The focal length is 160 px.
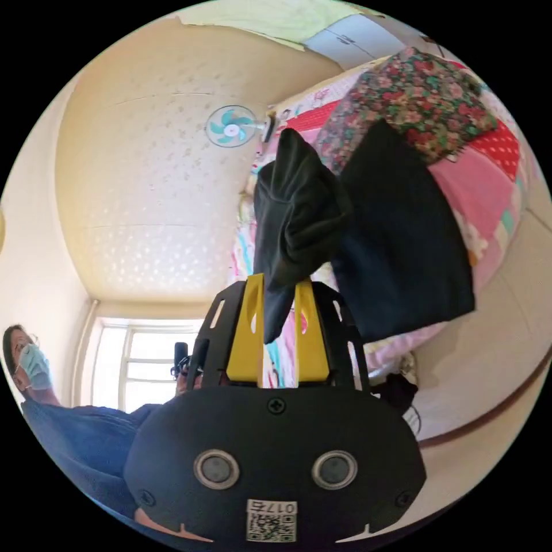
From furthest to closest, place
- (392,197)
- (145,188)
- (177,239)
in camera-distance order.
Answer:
1. (177,239)
2. (145,188)
3. (392,197)

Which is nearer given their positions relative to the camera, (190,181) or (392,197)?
(392,197)

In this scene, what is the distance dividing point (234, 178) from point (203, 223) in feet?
1.814

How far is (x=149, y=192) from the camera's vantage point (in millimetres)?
1080

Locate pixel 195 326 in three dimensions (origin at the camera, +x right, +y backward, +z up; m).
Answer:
(-1.142, -2.166, -0.664)

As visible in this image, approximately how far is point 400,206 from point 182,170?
1.550 m

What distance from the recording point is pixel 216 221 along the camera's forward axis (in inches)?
60.46

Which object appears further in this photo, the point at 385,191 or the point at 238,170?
the point at 238,170

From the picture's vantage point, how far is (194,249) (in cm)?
167.4

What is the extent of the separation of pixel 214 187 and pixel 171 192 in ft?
1.355

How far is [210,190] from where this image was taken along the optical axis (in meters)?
1.286

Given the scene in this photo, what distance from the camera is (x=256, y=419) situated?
0.041 meters

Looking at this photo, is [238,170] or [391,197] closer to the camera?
[391,197]

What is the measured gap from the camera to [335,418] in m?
0.040

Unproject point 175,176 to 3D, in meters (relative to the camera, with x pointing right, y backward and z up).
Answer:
(-0.846, -1.082, 0.911)

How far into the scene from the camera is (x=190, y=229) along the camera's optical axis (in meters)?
1.500

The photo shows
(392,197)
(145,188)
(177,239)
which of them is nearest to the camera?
(392,197)

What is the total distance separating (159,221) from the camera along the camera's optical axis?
1309 mm

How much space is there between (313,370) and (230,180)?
1596mm

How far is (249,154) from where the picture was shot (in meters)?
1.147

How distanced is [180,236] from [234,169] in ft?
2.888

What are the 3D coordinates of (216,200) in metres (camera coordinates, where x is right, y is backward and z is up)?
(-0.539, -1.384, 0.765)

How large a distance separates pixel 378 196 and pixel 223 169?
1394mm
